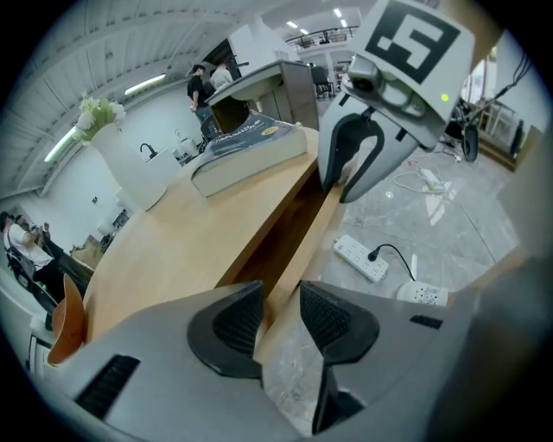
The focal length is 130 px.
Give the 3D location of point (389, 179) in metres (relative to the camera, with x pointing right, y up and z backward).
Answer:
(0.725, 0.259, -0.698)

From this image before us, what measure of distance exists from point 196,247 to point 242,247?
0.058m

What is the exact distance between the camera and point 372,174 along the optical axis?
0.355ft

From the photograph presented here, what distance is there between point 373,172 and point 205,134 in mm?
2294

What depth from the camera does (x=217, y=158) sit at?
0.516 ft

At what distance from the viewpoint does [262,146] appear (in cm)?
16.6

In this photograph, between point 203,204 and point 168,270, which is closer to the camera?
point 168,270

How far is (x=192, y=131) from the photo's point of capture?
3356 millimetres

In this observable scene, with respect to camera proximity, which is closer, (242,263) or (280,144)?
(242,263)

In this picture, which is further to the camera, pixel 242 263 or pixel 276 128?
pixel 276 128

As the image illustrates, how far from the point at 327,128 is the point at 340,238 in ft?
1.644

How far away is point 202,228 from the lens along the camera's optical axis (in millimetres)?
141

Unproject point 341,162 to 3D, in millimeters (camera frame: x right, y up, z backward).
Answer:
(76, 69, -145)

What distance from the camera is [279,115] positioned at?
105.2 centimetres

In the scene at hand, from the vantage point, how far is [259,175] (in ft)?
0.596

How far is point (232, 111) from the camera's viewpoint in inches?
39.94

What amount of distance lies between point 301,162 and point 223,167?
0.359ft
